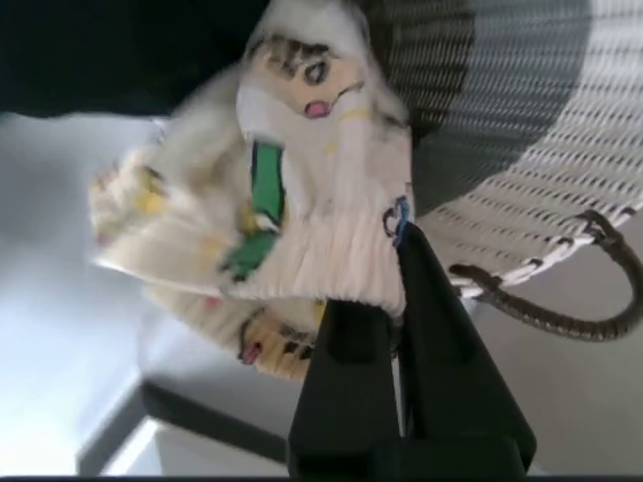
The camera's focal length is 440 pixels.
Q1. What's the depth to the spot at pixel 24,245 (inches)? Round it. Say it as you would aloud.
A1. Twenty-one inches.

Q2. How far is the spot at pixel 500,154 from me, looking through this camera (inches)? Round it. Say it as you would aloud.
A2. Eighteen inches.

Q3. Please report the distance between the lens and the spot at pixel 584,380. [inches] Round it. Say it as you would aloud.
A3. Thirty inches.

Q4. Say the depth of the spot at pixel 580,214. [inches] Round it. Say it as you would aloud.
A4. Thirteen inches.

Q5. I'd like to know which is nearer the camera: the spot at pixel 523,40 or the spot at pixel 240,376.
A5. The spot at pixel 523,40.

